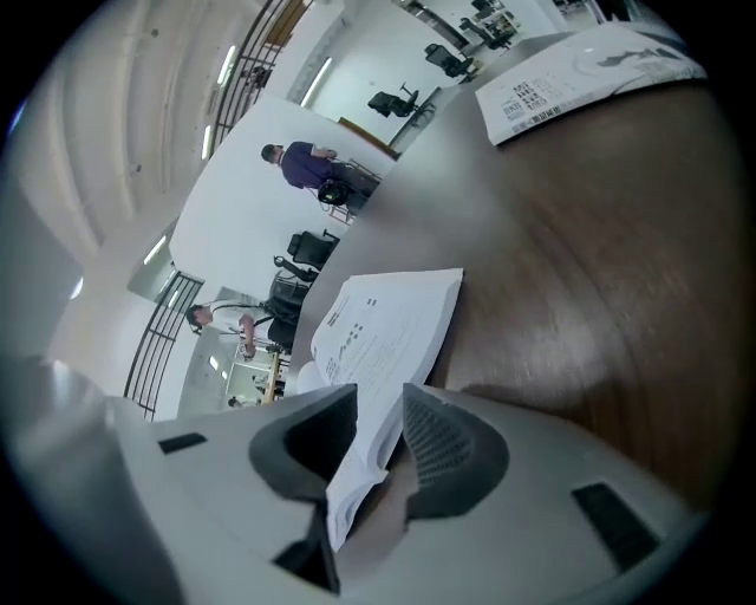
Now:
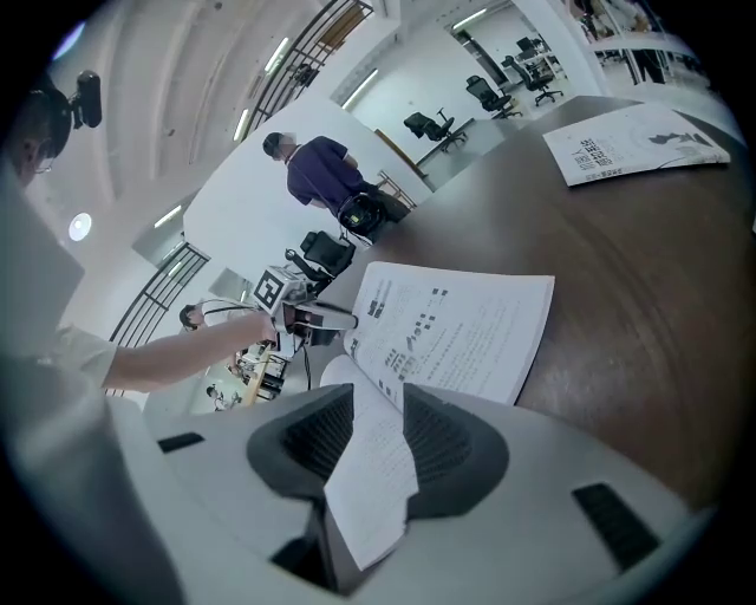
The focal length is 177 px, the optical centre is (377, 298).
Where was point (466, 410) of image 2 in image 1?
on the gripper
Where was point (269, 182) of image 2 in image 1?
[244, 194]
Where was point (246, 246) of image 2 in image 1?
[236, 261]
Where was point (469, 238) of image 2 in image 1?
[401, 228]
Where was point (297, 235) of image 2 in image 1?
[282, 240]
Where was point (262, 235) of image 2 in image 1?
[249, 247]
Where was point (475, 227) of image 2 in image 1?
[407, 215]
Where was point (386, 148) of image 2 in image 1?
[353, 135]
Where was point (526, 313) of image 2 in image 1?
[430, 312]
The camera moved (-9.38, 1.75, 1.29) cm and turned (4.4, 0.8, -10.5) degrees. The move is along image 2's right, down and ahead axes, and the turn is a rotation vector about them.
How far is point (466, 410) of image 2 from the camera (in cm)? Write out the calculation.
Match in image 1: it moves with the camera, so can't triangulate
Depth: about 6.9 cm
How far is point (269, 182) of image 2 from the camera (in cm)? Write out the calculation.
Match in image 1: (244, 194)
Lens distortion: too large to triangulate
Depth: about 216.1 cm
